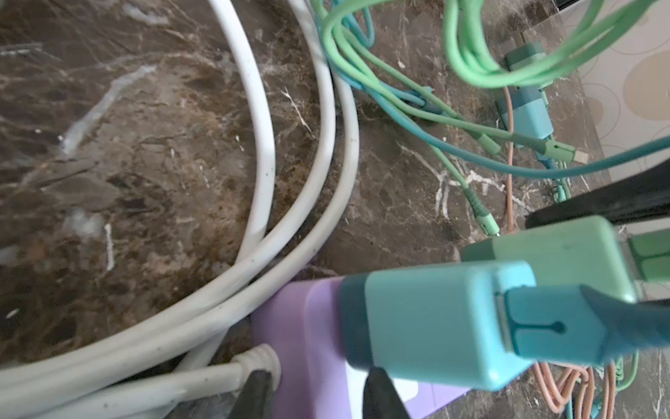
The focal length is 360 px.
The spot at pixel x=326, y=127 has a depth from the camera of 158 mm.
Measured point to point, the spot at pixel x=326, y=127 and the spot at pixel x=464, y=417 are 162 mm apart.
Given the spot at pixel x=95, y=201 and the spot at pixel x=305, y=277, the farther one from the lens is the spot at pixel x=305, y=277.
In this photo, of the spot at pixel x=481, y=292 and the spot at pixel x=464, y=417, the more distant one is the spot at pixel x=464, y=417.
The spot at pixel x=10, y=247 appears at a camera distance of 86 mm.
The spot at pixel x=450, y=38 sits 91 mm from the camera.
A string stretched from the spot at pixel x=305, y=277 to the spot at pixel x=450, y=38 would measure 96 mm.
